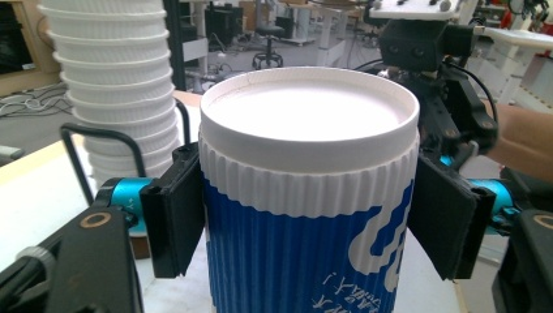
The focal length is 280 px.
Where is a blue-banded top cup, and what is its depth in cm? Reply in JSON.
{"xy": [283, 172], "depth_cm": 6.4}
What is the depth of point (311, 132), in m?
0.071
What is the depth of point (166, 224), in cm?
7.4
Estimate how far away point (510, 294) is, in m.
0.066
